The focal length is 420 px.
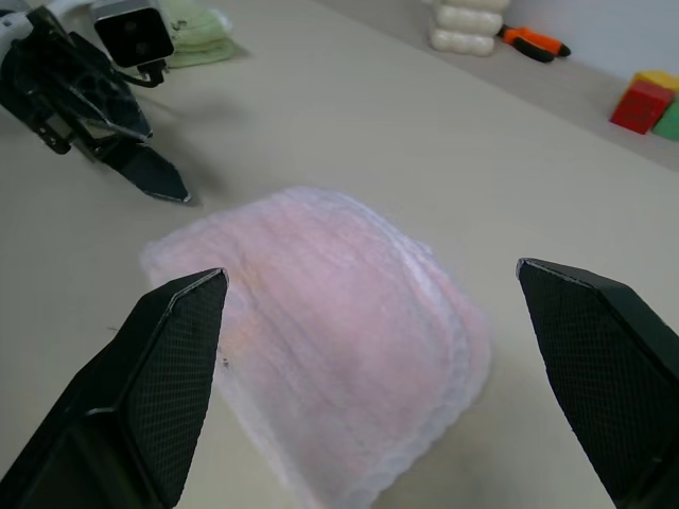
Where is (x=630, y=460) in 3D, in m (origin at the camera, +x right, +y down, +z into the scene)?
(0.045, 0.032, 0.064)

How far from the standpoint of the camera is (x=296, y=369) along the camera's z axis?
0.212m

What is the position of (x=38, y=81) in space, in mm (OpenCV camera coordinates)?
(-154, -91, 217)

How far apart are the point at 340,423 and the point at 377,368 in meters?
0.035

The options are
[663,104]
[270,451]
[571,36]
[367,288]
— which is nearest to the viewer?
[270,451]

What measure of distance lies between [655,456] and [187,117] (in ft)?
1.250

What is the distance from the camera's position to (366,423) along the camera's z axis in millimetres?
196

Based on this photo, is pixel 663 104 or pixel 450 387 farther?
pixel 663 104

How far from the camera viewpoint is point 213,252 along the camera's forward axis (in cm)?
25.8

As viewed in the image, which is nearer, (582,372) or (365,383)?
(582,372)

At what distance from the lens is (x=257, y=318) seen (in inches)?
9.06

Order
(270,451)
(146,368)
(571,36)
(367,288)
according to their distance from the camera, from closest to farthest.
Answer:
(146,368) → (270,451) → (367,288) → (571,36)

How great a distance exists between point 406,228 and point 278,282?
0.332 feet

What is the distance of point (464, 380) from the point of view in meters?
0.215

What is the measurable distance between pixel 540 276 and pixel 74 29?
280 millimetres

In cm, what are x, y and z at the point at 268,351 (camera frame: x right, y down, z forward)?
(-3.4, 5.0, 21.7)

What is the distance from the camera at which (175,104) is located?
380 mm

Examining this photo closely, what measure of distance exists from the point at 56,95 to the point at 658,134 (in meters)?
0.556

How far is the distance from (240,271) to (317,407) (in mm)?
94

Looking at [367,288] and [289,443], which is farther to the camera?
[367,288]

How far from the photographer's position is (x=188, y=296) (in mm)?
78

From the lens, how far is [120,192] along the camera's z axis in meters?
0.288

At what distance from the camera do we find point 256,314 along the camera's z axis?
232 mm
